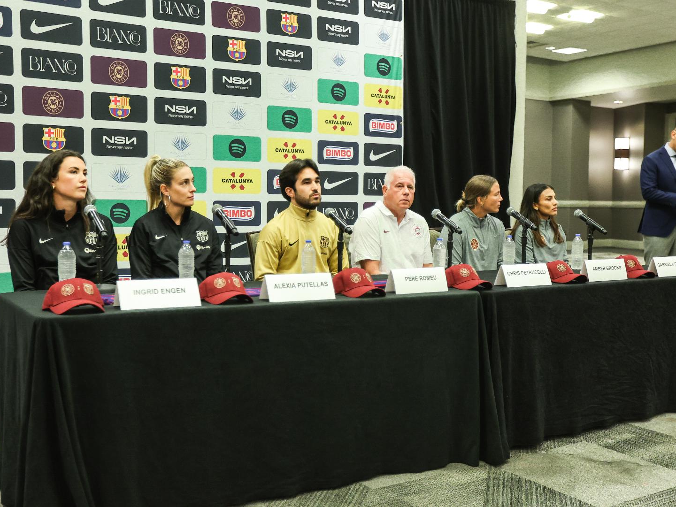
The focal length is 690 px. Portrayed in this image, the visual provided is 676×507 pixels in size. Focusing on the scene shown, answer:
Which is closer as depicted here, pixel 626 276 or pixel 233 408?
pixel 233 408

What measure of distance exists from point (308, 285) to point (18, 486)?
89 centimetres

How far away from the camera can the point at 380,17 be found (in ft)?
16.7

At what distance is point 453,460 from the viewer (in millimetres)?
2235

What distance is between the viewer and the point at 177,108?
4417mm

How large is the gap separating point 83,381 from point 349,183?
11.5 ft

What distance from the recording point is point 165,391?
5.92 feet

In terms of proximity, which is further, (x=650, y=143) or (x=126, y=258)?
(x=650, y=143)

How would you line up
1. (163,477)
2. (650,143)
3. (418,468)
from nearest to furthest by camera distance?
(163,477) < (418,468) < (650,143)

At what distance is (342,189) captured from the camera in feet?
16.5

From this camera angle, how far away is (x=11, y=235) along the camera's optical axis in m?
2.58

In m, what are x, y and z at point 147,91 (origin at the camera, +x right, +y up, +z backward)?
(-1.19, 1.01, -4.34)

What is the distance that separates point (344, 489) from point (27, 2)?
342 centimetres

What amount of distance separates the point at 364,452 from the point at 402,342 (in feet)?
1.16

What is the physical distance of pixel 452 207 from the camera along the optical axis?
18.7 ft

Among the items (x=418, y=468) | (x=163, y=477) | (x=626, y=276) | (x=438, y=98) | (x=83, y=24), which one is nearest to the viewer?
(x=163, y=477)

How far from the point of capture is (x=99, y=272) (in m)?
2.08

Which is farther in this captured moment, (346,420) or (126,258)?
(126,258)

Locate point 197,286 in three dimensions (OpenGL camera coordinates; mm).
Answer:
(-394, -93, -1947)

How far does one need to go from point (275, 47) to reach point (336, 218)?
2766 mm

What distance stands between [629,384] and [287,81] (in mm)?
3082

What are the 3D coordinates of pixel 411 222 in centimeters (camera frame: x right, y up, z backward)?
(37, 15, -341)

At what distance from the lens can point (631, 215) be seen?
12783mm
